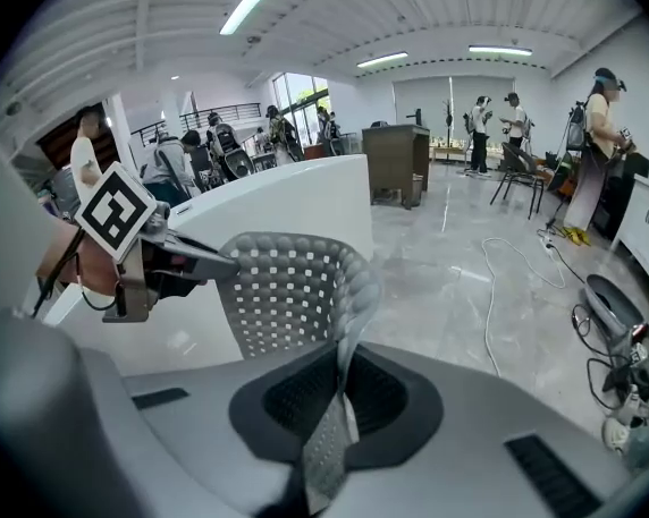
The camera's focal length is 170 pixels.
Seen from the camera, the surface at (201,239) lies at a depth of 32.7 centimeters.
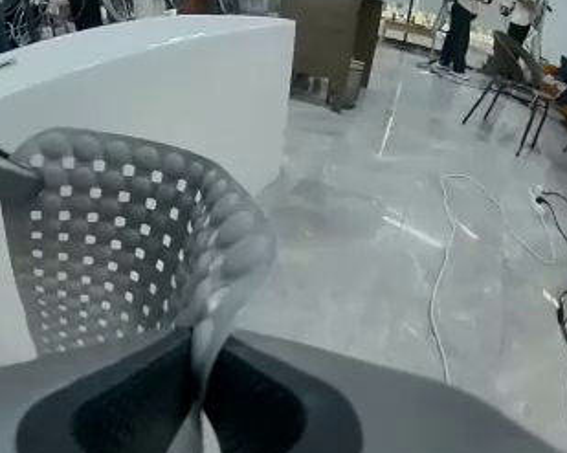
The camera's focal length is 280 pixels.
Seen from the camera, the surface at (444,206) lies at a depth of 111.4 centimeters.
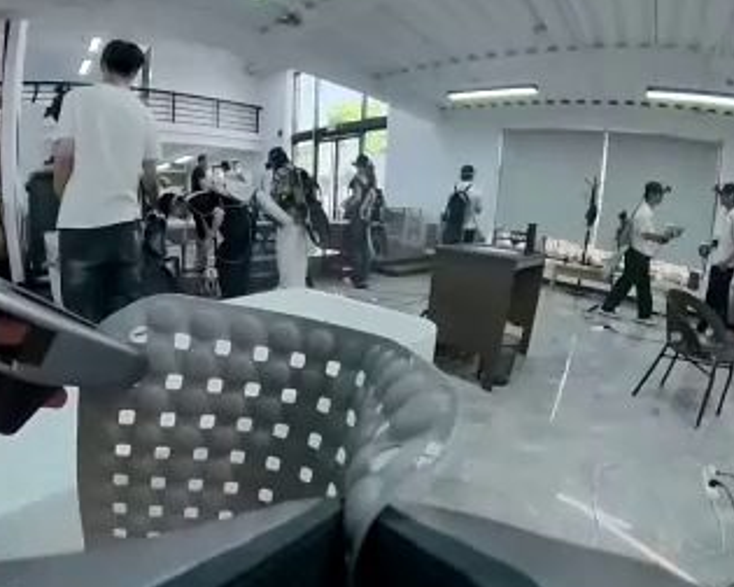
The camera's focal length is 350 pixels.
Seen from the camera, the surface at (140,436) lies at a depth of 18.3 centimeters.
